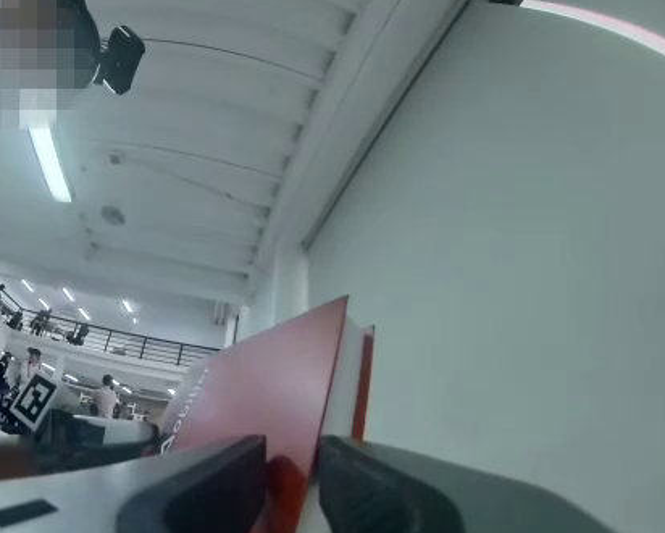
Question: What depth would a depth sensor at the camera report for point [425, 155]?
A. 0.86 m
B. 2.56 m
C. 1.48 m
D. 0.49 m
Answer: A

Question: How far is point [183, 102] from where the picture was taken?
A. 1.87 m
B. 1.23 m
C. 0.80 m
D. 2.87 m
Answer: B

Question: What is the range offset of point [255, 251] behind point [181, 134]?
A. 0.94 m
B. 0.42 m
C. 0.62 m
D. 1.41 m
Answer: A

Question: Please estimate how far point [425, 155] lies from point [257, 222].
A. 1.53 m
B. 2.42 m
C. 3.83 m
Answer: A

